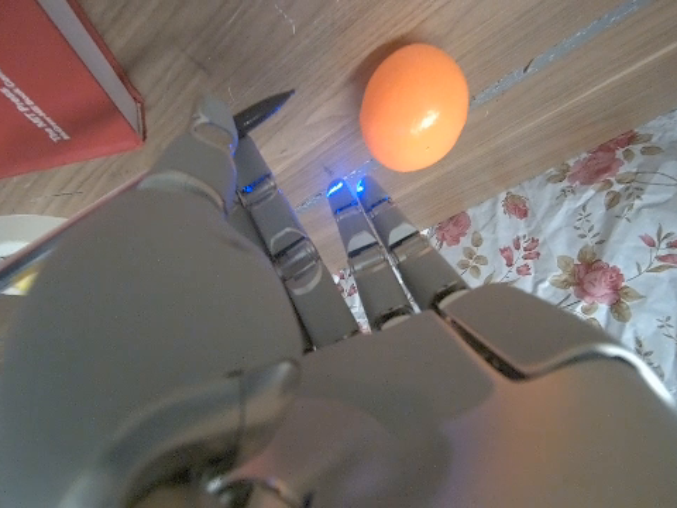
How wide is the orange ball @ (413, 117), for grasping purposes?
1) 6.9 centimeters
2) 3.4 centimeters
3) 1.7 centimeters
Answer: 1
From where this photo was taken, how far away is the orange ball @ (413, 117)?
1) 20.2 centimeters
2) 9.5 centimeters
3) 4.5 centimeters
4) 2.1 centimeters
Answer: 1
